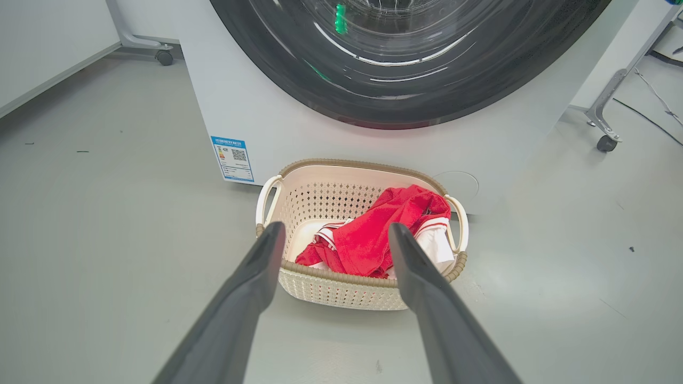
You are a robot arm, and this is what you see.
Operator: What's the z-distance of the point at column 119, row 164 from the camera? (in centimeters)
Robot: 61 cm
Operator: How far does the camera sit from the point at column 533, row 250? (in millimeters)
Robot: 517 mm
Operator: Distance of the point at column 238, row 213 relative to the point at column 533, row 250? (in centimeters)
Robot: 60 cm
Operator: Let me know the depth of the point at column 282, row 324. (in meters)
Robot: 0.38 m
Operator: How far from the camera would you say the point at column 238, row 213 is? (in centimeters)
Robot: 53 cm
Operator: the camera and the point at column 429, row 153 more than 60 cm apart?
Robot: No
